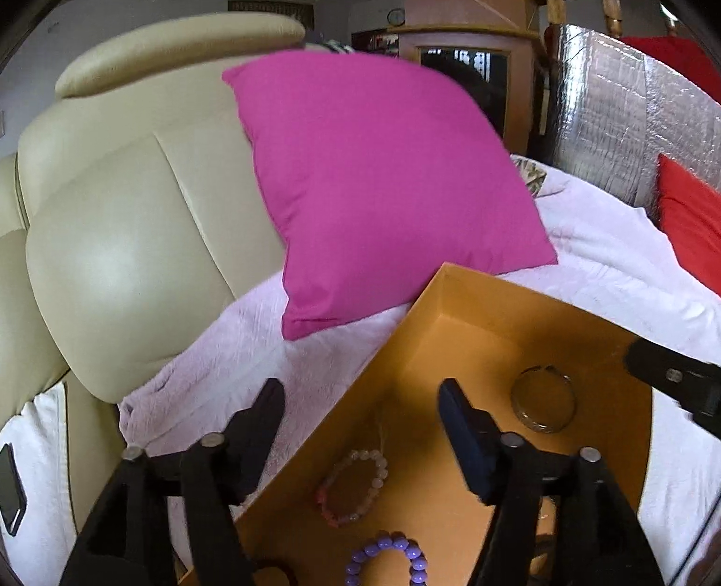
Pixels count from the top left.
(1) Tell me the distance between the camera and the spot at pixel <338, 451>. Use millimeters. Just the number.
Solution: 171
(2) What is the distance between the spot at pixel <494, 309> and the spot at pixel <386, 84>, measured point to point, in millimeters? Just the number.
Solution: 278
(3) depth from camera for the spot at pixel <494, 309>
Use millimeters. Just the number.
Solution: 231
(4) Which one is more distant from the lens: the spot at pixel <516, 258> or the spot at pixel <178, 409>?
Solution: spot at pixel <516, 258>
